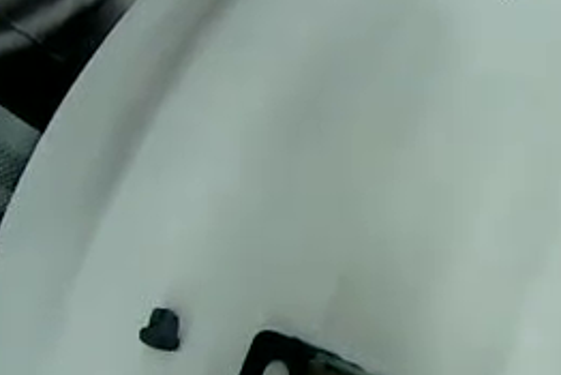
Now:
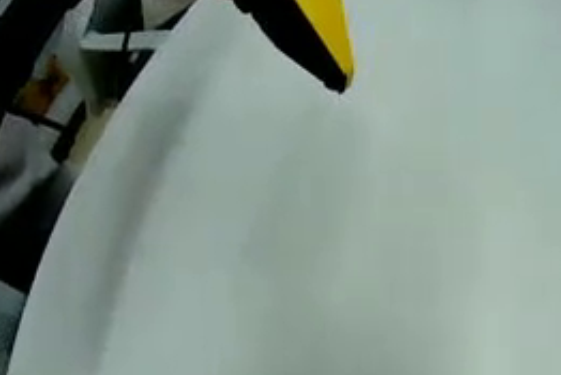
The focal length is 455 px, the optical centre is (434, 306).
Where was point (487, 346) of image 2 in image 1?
[525, 324]
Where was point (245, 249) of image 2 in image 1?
[293, 141]
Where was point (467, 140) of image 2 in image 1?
out of view
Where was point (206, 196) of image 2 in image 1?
[264, 68]
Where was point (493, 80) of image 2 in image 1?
out of view
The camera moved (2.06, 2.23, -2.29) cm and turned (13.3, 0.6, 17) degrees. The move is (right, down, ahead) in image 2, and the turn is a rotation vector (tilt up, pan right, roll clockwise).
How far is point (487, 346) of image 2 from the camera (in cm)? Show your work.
Same point in image 1: (525, 324)
Lens distortion: small
Without the rotation = (525, 324) rotated by (-13.3, -0.6, -17) degrees = (540, 403)
Disparity in y = 403 − 346 = 57 px
Pixels from centre = 403 − 306 = 97 px
Depth = (focal length × move down − pixels from centre × move ahead) ÷ disparity = (455 × 2.23 − 97 × (-2.29)) ÷ 57 = (1014.65 − (-222.13)) ÷ 57 = 1236.78 ÷ 57 = 21.7 cm
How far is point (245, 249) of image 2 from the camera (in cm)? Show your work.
Same point in image 1: (293, 141)
Lens distortion: too large to triangulate
Depth ≈ 22.7 cm
